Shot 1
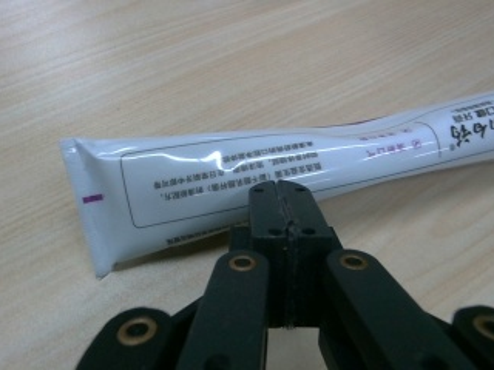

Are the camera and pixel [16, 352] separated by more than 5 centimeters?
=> Yes.
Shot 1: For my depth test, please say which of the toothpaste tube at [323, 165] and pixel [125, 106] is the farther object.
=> Pixel [125, 106].
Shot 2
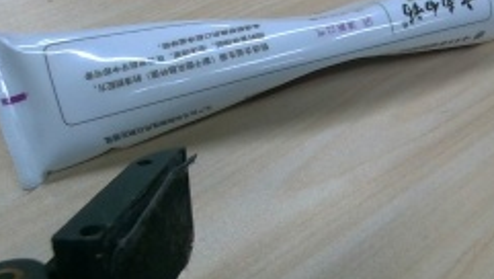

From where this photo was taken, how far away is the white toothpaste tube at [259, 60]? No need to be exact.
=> 14 centimeters.
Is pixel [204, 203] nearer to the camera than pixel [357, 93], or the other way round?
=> Pixel [204, 203].
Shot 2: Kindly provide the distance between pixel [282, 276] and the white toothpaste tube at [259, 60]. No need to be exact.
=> 7 centimeters.
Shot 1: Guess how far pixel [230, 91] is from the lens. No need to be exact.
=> 16 centimeters.
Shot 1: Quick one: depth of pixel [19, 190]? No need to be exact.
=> 13 centimeters.
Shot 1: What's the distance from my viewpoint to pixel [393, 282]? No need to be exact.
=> 6 centimeters.
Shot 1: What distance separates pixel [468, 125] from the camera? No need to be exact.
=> 12 centimeters.
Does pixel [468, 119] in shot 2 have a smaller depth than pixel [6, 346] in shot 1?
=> No.
